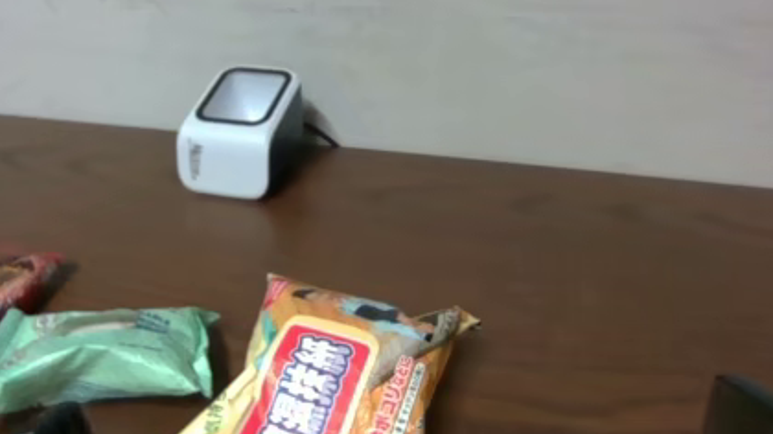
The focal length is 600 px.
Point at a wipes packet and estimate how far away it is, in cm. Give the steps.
Pixel: (61, 357)
Edges: (80, 313), (90, 399)
Span in pixels = sqrt((90 - 80)^2 + (399 - 313)^2) = 87 px
Actual span ≈ 4.7 cm
Distance = focal length * actual span / span in pixels = 600 * 4.7 / 87 = 32.4 cm
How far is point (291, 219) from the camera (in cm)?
49.3
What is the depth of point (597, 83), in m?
0.539
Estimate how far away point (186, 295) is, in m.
0.404
